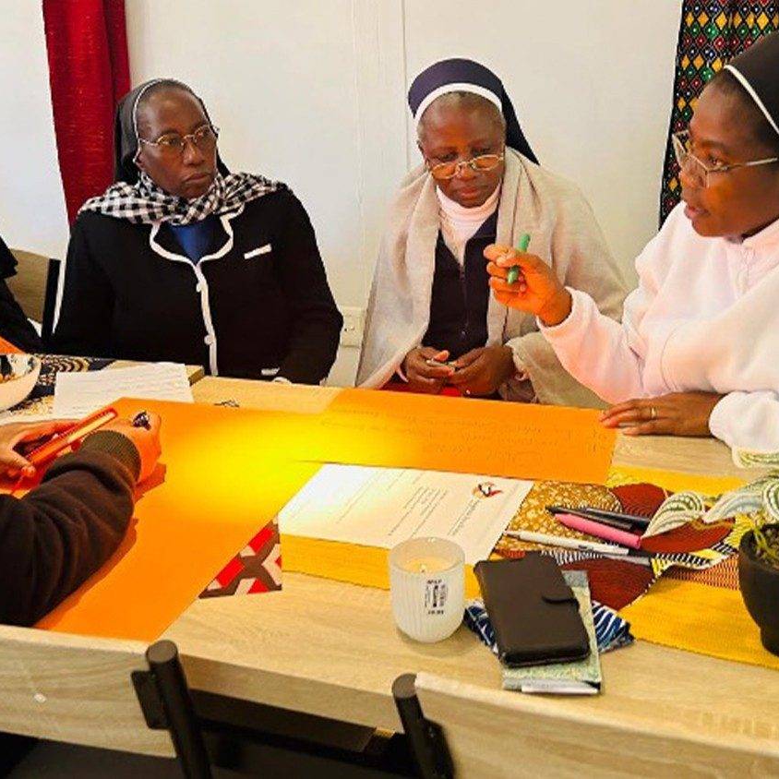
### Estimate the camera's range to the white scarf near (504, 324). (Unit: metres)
2.63 m.

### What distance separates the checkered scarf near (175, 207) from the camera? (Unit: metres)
2.75 m.

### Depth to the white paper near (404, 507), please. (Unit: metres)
1.80 m.

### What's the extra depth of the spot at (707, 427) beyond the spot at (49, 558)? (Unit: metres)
0.36 m.

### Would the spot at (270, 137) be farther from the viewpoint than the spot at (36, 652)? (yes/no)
Yes.

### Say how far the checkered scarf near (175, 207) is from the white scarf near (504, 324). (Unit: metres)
0.62 m.

